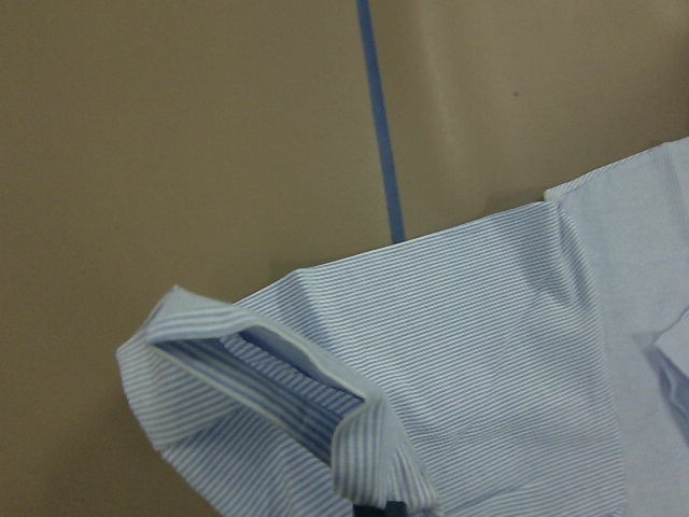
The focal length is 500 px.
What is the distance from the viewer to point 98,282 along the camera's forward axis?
0.286m

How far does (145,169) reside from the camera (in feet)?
1.024

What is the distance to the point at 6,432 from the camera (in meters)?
0.252

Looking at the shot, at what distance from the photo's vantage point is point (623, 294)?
0.366 m

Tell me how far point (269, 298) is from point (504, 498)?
0.186m

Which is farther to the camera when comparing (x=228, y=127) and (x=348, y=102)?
(x=348, y=102)

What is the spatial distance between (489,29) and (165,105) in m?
0.268

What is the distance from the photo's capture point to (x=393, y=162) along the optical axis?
35.5 centimetres

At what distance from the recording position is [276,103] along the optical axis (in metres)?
0.348

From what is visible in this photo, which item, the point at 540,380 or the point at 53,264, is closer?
the point at 53,264

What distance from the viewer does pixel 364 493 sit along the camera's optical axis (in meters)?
0.155

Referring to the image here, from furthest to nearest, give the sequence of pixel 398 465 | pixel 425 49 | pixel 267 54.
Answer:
pixel 425 49, pixel 267 54, pixel 398 465

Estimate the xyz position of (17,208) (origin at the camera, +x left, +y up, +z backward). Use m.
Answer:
(0.189, 0.031, -0.288)

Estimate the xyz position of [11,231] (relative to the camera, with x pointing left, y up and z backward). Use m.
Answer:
(0.189, 0.017, -0.283)

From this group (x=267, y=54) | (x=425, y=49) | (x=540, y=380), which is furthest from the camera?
(x=425, y=49)

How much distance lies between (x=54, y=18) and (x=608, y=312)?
1.409ft

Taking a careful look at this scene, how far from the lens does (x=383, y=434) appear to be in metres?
0.167

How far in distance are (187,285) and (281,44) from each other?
19.0 cm

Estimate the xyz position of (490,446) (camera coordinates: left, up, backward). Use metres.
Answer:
(-0.089, -0.114, -0.308)

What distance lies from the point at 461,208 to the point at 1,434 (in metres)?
0.304

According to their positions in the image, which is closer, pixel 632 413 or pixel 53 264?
pixel 53 264

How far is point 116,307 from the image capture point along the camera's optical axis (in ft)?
0.932

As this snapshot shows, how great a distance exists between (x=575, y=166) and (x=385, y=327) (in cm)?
20.9
